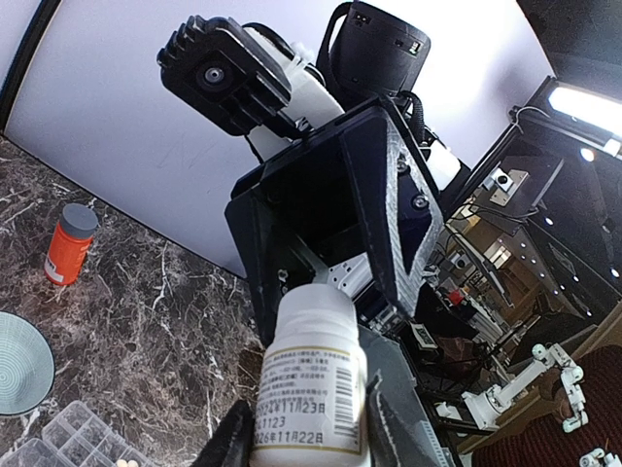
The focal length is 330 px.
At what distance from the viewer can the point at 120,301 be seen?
44.0 cm

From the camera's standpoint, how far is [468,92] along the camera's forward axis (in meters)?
0.660

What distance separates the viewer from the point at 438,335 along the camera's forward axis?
3405 mm

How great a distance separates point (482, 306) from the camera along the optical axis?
3903mm

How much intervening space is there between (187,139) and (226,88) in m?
0.561

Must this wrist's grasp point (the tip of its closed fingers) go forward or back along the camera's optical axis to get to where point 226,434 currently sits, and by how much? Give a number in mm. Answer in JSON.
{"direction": "back", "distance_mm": 20}

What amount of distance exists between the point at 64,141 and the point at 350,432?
0.754 metres

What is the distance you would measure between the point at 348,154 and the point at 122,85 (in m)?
0.614

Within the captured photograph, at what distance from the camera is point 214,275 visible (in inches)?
26.11

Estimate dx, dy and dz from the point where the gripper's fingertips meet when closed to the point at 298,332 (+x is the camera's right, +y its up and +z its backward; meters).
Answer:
(-0.004, 0.025, -0.005)

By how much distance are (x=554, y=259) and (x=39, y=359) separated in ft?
21.069

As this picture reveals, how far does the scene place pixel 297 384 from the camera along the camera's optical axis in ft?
0.270

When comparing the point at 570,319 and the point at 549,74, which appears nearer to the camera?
the point at 549,74

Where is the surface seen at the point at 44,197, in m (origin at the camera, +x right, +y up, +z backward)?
(-0.452, 0.066, -0.460)

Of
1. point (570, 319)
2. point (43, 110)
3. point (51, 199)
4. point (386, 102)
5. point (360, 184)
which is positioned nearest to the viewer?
point (360, 184)

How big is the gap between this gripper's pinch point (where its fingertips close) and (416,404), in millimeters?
838

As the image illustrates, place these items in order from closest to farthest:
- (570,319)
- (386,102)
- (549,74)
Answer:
(386,102), (549,74), (570,319)

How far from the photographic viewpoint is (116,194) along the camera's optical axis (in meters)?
0.647

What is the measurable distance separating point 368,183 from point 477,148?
2.522 ft

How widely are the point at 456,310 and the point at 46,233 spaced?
396.2 cm

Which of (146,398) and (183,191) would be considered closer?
(146,398)

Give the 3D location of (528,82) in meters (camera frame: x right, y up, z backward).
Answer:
(0.582, 0.394, -0.663)

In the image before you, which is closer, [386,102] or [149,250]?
[386,102]

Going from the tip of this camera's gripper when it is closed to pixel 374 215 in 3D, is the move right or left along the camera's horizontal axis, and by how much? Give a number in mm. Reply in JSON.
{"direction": "right", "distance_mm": 22}

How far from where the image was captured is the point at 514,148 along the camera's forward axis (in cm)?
73.5

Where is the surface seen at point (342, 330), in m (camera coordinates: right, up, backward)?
(0.012, -0.029, -0.099)

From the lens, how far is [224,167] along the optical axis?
0.671m
